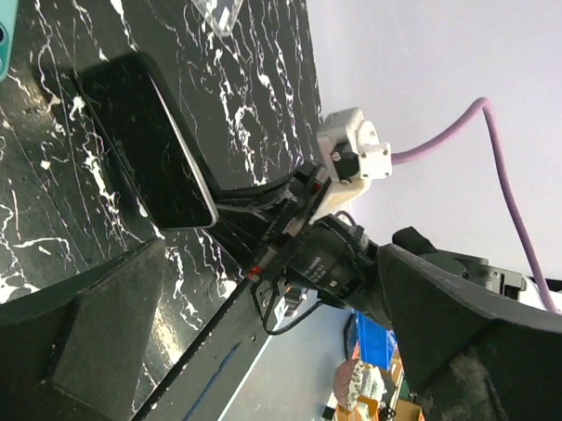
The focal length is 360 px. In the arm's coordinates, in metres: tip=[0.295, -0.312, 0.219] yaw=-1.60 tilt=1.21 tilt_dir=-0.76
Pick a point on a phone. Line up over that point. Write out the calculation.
Phone: at (133, 108)
Spot straight below the gripper: (14, 211)
Offset right in the image ≈ 0.062 m
Offset up in the image ≈ 0.076 m
Image right, in the arm's axes = (cos(yaw), sin(yaw)) = (cos(-1.60), sin(-1.60)) = (-0.029, -1.000)
Image up, in the arm's axes = (-sin(yaw), cos(yaw)) = (1.000, -0.029)
Move = offset right × image right + offset up × image up = 0.062 × (-0.029, -1.000) + 0.076 × (1.000, -0.029) = (0.074, -0.064) m
Target = tip + move = (0.295, -0.312) + (0.074, -0.064) = (0.369, -0.376) m
Distance to move = √(0.074² + (-0.064)²) = 0.098 m
Already lined up (within 0.02 m)? 0.098 ≥ 0.02, so no
